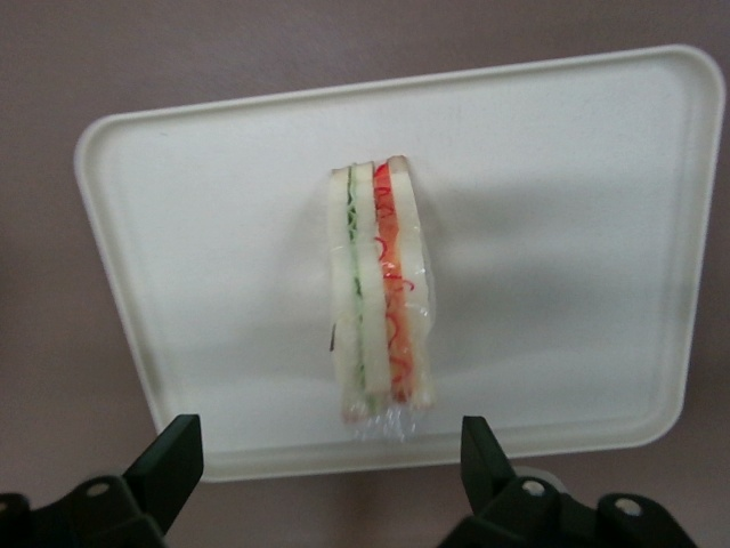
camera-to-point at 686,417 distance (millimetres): 328
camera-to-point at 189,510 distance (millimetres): 367
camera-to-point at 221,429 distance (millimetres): 338
